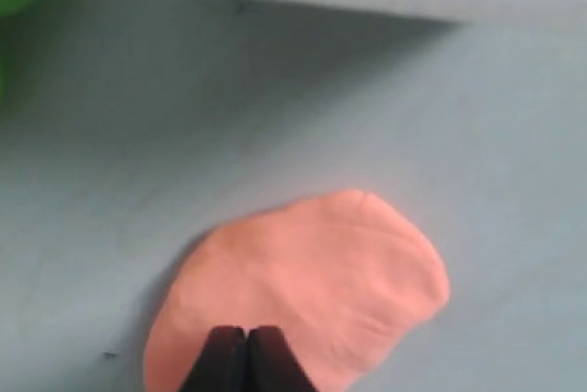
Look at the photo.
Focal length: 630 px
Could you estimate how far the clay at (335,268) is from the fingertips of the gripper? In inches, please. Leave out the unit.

1

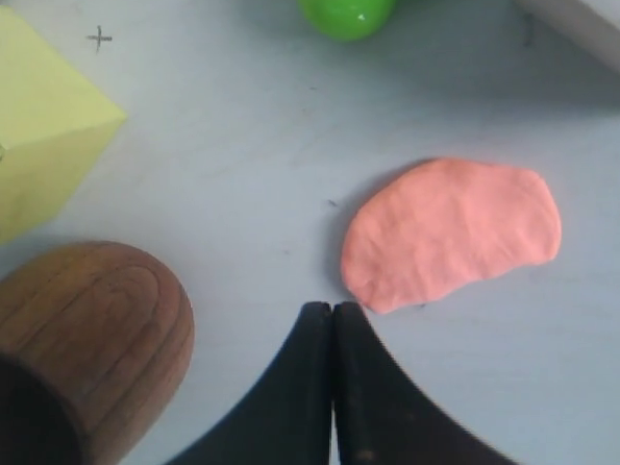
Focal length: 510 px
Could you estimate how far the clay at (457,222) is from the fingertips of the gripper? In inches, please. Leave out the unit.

3

